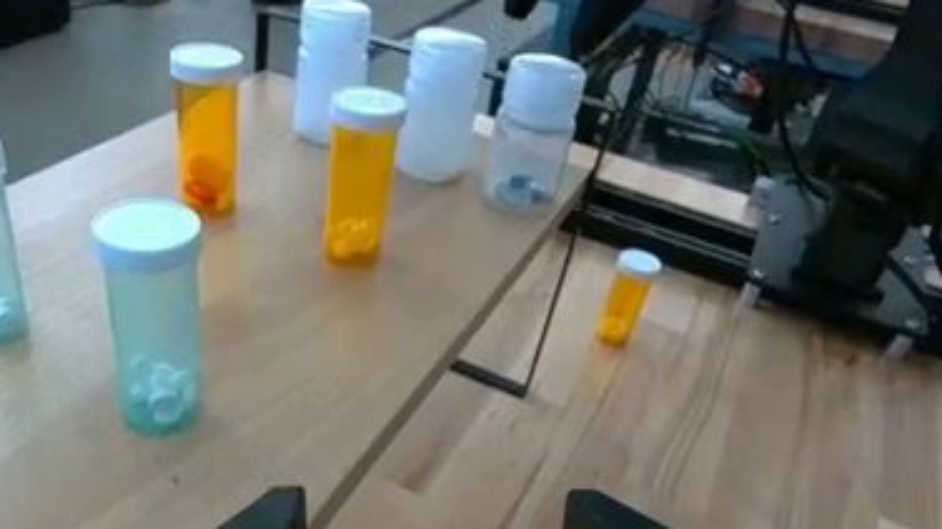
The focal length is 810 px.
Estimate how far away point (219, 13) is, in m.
3.68
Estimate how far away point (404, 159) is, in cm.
37.7
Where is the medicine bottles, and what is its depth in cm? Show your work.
Location: (146, 309)
Endpoints: (146, 199), (146, 432)
Apparent size = 432 - 199 = 233 px
Real size ~ 6.4 cm
Distance = focal length * real size / apparent size = 810 * 6.4 / 233 = 22.2 cm
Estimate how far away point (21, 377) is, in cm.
24.1
